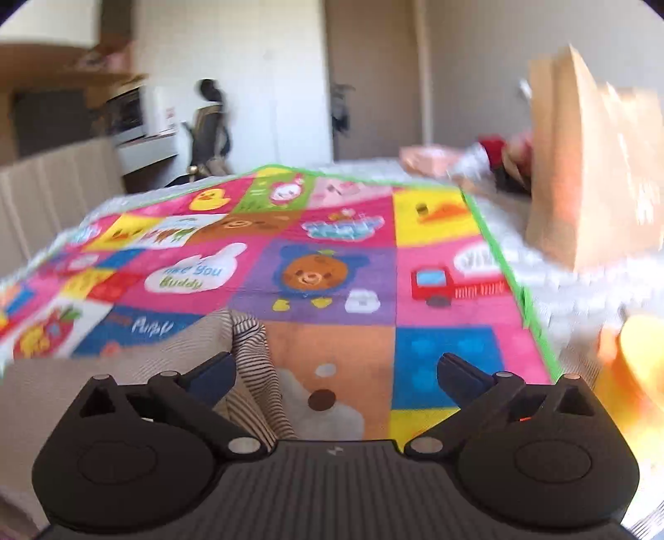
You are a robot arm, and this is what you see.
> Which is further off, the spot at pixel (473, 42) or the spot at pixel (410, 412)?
The spot at pixel (473, 42), I'd say.
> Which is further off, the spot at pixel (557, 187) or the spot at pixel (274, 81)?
The spot at pixel (274, 81), I'd say.
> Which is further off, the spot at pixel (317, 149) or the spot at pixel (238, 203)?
The spot at pixel (317, 149), I'd say.
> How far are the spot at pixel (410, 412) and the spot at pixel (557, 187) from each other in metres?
I'd say 0.390 m.
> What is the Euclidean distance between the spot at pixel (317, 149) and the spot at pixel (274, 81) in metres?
approx 0.600 m
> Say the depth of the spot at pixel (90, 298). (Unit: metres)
The spot at pixel (90, 298) sits about 0.387 m away.
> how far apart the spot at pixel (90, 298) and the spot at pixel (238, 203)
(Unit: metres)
Around 0.447 m.
